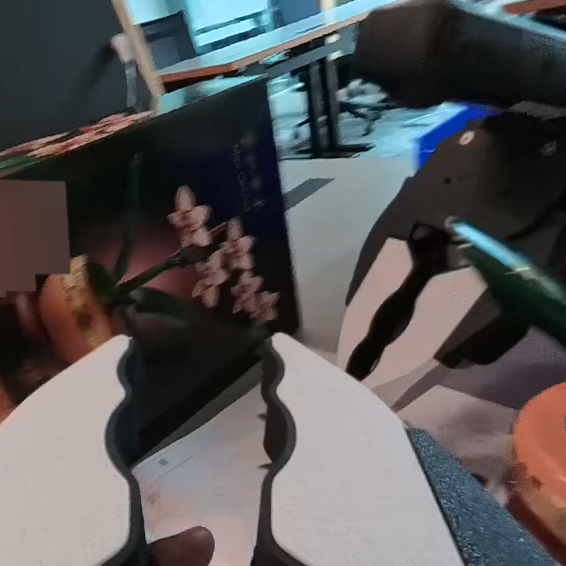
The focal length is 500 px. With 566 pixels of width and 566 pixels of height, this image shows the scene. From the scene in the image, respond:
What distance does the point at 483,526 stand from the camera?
74 mm

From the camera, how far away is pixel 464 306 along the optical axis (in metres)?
0.231

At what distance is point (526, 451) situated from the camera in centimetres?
19.9

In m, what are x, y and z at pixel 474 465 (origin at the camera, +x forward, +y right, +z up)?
(0.278, 0.101, -0.102)

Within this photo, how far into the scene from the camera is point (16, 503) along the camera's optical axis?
0.223 ft

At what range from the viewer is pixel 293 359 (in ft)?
0.375

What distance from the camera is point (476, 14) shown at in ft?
0.625

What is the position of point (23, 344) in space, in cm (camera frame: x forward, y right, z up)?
(23.7, -13.2, -3.2)

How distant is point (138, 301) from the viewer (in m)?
0.291

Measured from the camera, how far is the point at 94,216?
0.261 meters

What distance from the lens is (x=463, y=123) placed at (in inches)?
19.81
